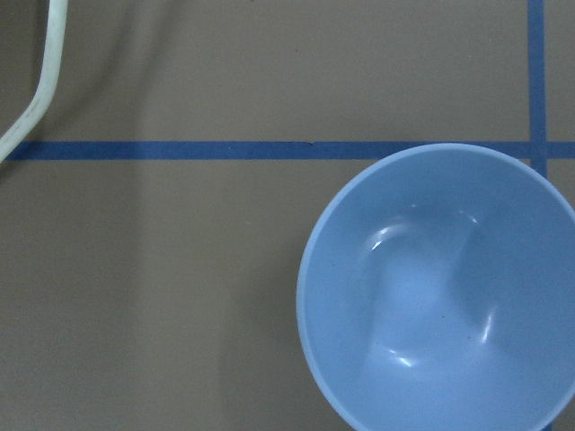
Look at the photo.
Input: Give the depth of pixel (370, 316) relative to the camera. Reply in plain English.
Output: In this image, the depth of pixel (370, 316) is roughly 220 millimetres.
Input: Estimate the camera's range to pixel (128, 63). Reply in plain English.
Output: From the lens, pixel (128, 63) is about 219 millimetres away.
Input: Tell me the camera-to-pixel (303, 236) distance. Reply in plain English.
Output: In camera coordinates, pixel (303, 236) has a depth of 227 millimetres.
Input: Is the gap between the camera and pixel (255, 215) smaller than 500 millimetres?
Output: Yep
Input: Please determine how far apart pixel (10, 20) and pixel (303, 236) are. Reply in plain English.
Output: The estimated distance from pixel (303, 236) to pixel (10, 20) is 190 millimetres.
